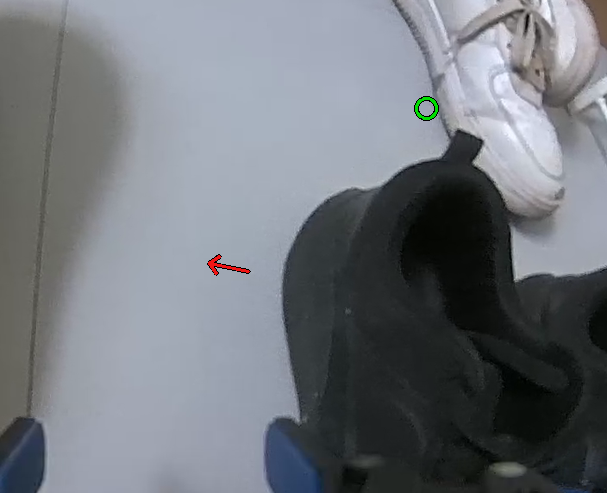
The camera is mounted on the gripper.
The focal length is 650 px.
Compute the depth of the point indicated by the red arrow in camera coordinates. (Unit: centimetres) 32.4 cm
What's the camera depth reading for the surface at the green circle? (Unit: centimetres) 50.2 cm
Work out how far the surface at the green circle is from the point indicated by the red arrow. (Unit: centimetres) 26.1 cm
